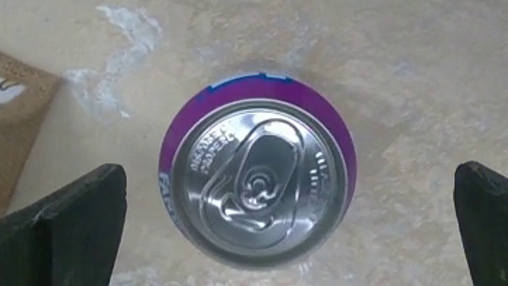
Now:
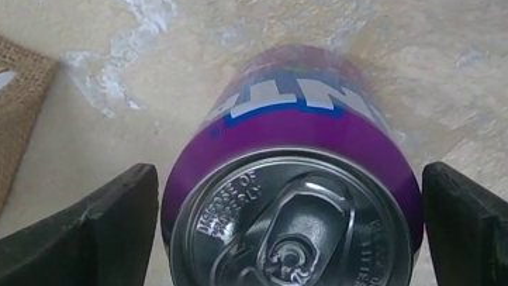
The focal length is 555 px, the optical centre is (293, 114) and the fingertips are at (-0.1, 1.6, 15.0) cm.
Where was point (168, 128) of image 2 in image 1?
[154, 133]
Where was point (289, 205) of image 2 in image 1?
[256, 144]
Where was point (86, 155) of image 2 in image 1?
[82, 159]
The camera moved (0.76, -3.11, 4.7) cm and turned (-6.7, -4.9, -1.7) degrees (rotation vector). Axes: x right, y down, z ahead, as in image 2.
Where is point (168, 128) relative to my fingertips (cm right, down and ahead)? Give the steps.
In image 1: (154, 133)
Lens distortion: small
Corrected for the turn = (154, 133) rotated by (6.7, 4.9, 1.7) degrees = (204, 65)
Shift in y = 65 - 128 = -63 px
Pixels from centre = 65 - 114 = -49 px
Depth = (focal length * move down - pixels from centre * move ahead) / shift = (555 * (-3.11) - (-49) * 4.7) / (-63) = (-1726.05 - (-230.3)) / (-63) = -1495.75 / (-63) = 23.7 cm
Right of the camera = (x - centre x) * depth / focal length = (168 - 293) * 23.7 / 555 = -5.3 cm
Down from the camera = (y - centre y) * depth / focal length = (128 - 114) * 23.7 / 555 = 0.6 cm
From the fingertips = (right, down, depth) - fingertips = (-5.3, 0.6, 23.7) - (-0.1, 1.6, 15.0) = (-5.2, -1.0, 8.7) cm
Between the fingers? no
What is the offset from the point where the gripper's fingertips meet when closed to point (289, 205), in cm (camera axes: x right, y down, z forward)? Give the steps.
In image 1: (256, 144)
Lens distortion: small
Corrected for the turn = (256, 144) rotated by (6.7, 4.9, 1.7) degrees = (304, 79)
Shift in y = 79 - 205 = -126 px
Pixels from centre = 79 - 114 = -35 px
Depth = (focal length * move down - pixels from centre * move ahead) / shift = (555 * (-3.11) - (-35) * 4.7) / (-126) = (-1726.05 - (-164.5)) / (-126) = -1561.55 / (-126) = 12.4 cm
Right of the camera = (x - centre x) * depth / focal length = (289 - 293) * 12.4 / 555 = -0.1 cm
Down from the camera = (y - centre y) * depth / focal length = (205 - 114) * 12.4 / 555 = 2.0 cm
From the fingertips = (right, down, depth) - fingertips = (-0.1, 2.0, 12.4) - (-0.1, 1.6, 15.0) = (0.0, 0.4, -2.6) cm
Between the fingers? maybe
